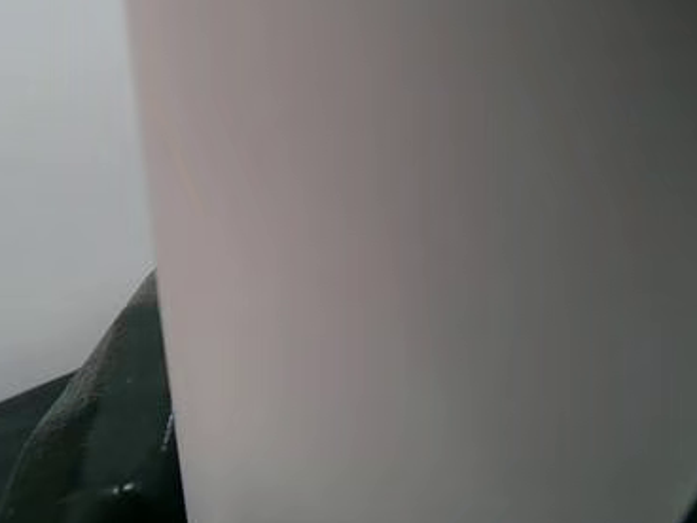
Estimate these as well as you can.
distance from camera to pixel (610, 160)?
1.9 inches.

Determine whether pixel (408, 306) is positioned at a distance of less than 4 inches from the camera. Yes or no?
Yes.

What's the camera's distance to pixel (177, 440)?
2.6 inches.

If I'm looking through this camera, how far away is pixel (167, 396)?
2.7 inches.

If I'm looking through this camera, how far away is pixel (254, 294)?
2.3 inches.

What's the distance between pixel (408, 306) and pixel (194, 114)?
0.8 inches.

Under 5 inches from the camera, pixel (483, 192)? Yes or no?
Yes.

